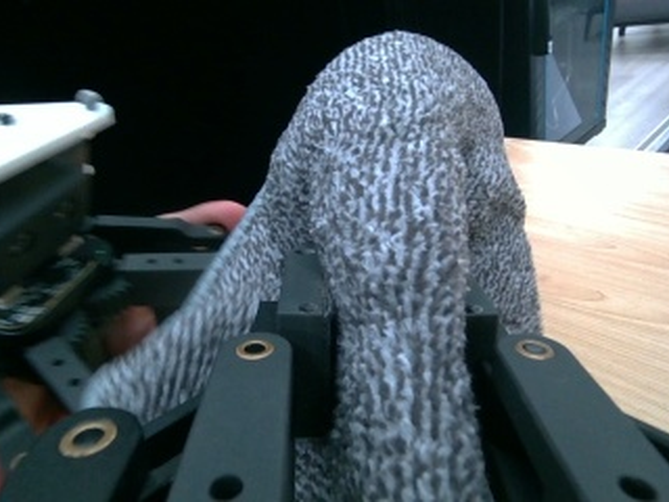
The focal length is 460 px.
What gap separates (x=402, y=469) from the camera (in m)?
0.06

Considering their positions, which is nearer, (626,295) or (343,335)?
(343,335)

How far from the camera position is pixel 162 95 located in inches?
38.56

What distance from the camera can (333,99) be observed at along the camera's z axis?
95 millimetres

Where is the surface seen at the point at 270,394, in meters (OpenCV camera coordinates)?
(-0.009, 0.020, 0.062)

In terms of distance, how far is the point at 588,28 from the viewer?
5.509 ft

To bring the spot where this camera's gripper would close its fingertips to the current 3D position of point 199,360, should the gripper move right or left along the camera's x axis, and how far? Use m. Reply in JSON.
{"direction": "left", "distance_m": 0.039}

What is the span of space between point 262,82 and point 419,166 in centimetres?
119.5

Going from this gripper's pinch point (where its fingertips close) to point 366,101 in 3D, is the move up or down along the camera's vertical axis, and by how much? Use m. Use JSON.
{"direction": "up", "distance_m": 0.036}

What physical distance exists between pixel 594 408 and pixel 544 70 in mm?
1594

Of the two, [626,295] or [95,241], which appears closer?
[95,241]

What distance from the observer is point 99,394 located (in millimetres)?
105

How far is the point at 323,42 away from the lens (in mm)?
1311

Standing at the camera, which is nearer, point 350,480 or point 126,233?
point 350,480

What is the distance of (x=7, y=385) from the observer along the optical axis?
0.14 meters

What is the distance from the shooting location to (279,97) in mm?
1233

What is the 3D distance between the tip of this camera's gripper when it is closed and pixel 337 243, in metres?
0.03

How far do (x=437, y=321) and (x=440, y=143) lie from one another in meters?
0.04

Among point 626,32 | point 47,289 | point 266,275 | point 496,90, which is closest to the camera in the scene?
point 266,275

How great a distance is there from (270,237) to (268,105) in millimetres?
1172

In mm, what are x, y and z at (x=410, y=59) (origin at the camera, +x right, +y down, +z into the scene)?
(17, -42, 99)

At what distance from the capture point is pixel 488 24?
1.30 m

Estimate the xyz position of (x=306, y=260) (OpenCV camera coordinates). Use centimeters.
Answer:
(-0.6, 0.2, 9.4)

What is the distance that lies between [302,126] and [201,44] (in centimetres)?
107.5

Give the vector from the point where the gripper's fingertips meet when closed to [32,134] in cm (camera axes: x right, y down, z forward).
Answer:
(-9.2, -3.9, 1.2)

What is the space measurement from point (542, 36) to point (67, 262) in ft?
4.99

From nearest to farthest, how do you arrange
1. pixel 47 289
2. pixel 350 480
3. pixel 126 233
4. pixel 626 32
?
1. pixel 350 480
2. pixel 47 289
3. pixel 126 233
4. pixel 626 32
